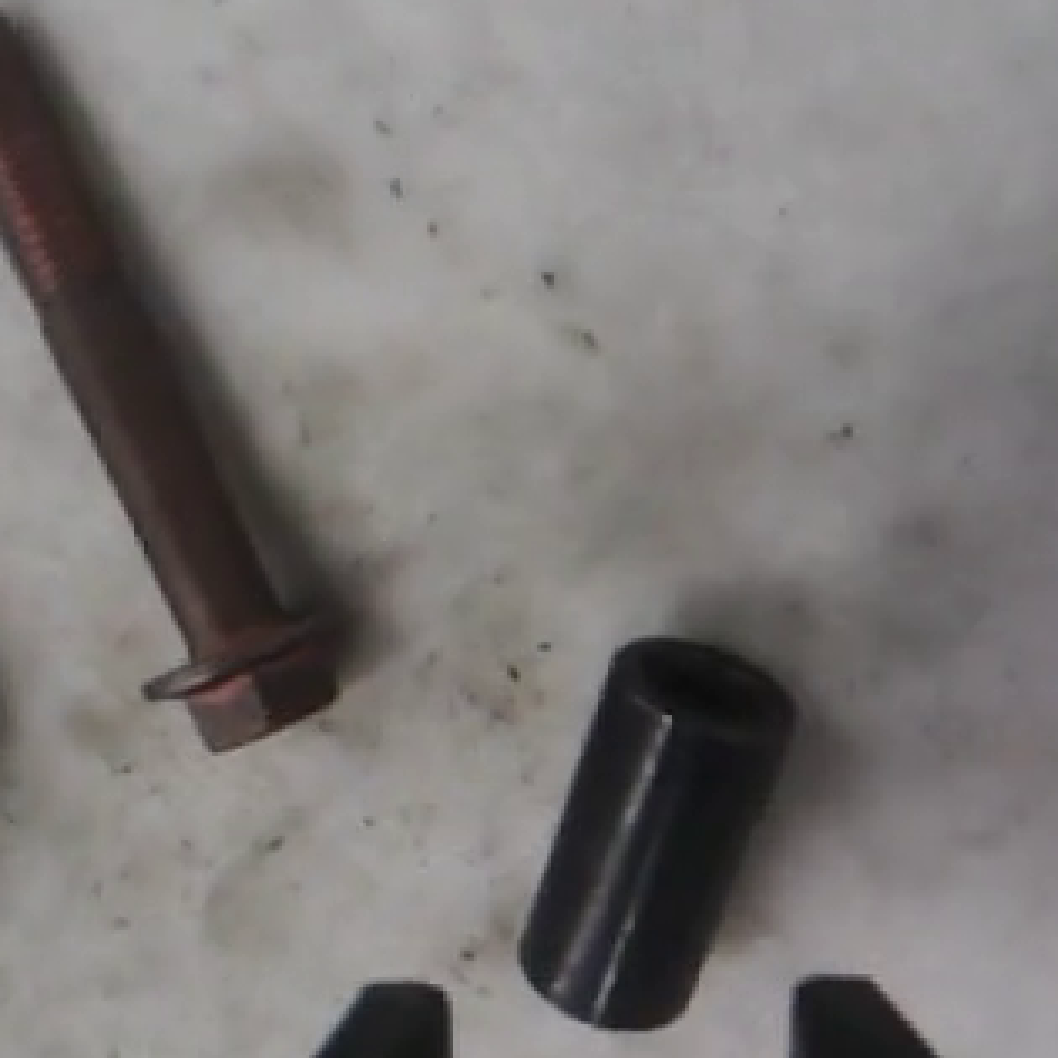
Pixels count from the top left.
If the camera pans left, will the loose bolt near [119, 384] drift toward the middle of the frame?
yes
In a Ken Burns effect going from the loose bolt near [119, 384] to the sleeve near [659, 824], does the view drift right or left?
right
